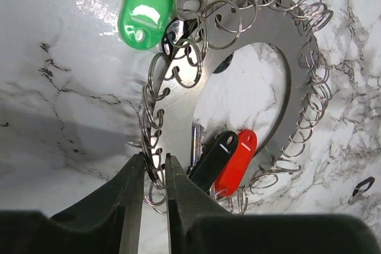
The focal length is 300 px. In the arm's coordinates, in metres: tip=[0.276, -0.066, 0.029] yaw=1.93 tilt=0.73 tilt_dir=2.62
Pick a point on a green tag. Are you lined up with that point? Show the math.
Green tag: at (144, 1)
Spot straight below the gripper: (143, 153)
Error right in the image ≈ 0.004 m
Error up in the image ≈ 0.073 m
Image right, in the arm's axes = (cos(yaw), sin(yaw)) = (cos(1.93), sin(1.93)) = (-0.352, 0.936)
Image up, in the arm's axes = (-sin(yaw), cos(yaw)) = (-0.936, -0.352)
Move = error right × image right + error up × image up = 0.004 × (-0.352, 0.936) + 0.073 × (-0.936, -0.352) = (-0.070, -0.022) m
Goal = tip + move = (0.276, -0.066) + (-0.070, -0.022) = (0.206, -0.088) m
Length of the move = √((-0.070)² + (-0.022)²) = 0.073 m
Lined up (within 0.02 m)? 0.073 ≥ 0.02, so no
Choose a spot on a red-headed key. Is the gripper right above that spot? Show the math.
Red-headed key: at (236, 162)
Spot straight below the gripper: (143, 153)
Error right in the image ≈ 0.068 m
Error up in the image ≈ -0.029 m
Image right, in the arm's axes = (cos(yaw), sin(yaw)) = (cos(1.93), sin(1.93)) = (-0.352, 0.936)
Image up, in the arm's axes = (-sin(yaw), cos(yaw)) = (-0.936, -0.352)
Move = error right × image right + error up × image up = 0.068 × (-0.352, 0.936) + (-0.029) × (-0.936, -0.352) = (0.003, 0.074) m
Goal = tip + move = (0.276, -0.066) + (0.003, 0.074) = (0.279, 0.008) m
Length of the move = √(0.003² + 0.074²) = 0.074 m
Lined up (within 0.02 m)? 0.074 ≥ 0.02, so no
